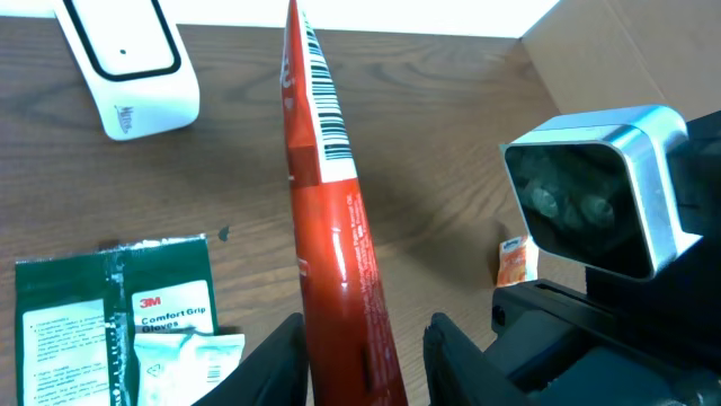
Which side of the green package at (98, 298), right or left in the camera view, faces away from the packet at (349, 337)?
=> left
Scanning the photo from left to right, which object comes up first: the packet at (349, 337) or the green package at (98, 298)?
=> the green package
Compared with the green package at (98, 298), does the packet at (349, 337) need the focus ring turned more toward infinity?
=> no
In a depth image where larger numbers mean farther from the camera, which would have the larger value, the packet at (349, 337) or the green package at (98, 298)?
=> the green package
